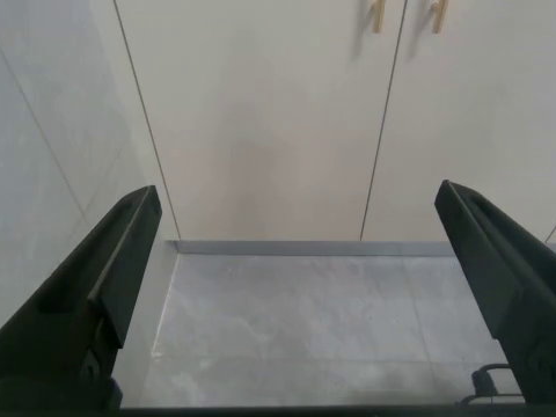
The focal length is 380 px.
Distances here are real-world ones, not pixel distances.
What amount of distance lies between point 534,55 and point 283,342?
649mm

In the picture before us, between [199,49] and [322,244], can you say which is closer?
[199,49]

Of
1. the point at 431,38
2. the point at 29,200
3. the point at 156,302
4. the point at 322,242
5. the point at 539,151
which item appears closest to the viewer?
the point at 29,200

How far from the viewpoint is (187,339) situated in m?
0.760

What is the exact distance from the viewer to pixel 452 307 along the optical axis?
0.819m

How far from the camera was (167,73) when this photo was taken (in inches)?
22.35

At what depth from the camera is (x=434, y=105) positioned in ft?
1.954

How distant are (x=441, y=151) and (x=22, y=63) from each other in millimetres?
614

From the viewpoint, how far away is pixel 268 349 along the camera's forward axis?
0.752 meters

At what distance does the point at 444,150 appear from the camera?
0.651 m

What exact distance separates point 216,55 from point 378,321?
1.996 feet

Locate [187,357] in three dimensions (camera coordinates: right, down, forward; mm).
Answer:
(-182, 295, 734)

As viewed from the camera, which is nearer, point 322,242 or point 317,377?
point 317,377

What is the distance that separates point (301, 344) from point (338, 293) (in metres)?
0.151

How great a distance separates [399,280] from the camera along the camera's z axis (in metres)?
0.866

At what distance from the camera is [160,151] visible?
664 mm

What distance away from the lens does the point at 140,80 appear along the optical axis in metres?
0.576

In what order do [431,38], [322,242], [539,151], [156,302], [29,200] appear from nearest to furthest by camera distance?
[29,200]
[431,38]
[539,151]
[156,302]
[322,242]

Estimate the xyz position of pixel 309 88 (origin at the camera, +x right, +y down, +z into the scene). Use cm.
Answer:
(4.8, -18.4, 57.9)

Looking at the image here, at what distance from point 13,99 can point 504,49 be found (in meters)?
0.620

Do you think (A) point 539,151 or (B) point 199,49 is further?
(A) point 539,151

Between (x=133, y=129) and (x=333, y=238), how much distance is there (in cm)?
44.9

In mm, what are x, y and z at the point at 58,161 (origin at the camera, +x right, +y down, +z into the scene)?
(-265, -56, 444)
